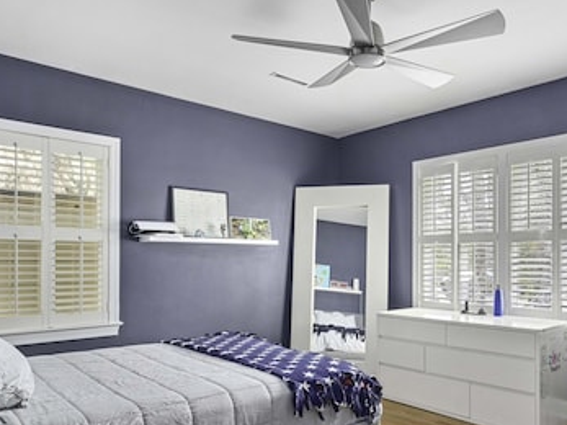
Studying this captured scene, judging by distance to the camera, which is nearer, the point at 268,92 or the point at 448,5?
the point at 448,5

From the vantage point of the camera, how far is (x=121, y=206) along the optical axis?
4.27 meters

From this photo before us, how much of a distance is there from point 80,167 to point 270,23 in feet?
6.28

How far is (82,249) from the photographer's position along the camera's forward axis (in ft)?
13.3

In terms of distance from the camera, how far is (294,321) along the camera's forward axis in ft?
16.8

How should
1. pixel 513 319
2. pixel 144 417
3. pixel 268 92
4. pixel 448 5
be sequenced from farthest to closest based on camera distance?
pixel 268 92 → pixel 513 319 → pixel 448 5 → pixel 144 417

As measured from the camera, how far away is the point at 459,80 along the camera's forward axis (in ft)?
12.9

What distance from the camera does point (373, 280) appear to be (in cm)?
490

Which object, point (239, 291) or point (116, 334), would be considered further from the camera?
point (239, 291)

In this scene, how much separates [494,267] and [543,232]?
1.71 feet

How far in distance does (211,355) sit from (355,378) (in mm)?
935

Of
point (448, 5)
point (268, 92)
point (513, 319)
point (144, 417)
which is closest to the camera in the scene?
point (144, 417)

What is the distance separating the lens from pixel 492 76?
12.4 ft

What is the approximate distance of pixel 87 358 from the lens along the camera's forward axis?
10.1 ft

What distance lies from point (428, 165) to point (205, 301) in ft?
7.96

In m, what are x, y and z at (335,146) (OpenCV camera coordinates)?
(0.62, -0.74, 5.83)

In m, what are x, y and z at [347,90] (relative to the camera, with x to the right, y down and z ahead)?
(0.55, -1.00, 4.25)

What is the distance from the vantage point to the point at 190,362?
296cm

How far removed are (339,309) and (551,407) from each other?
2195 mm

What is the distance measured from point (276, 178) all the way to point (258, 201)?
331mm

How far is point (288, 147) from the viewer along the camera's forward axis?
5382 millimetres

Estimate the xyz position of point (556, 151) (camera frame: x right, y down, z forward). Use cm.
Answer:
(211, -47, 373)

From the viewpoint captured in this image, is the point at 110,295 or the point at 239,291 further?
the point at 239,291
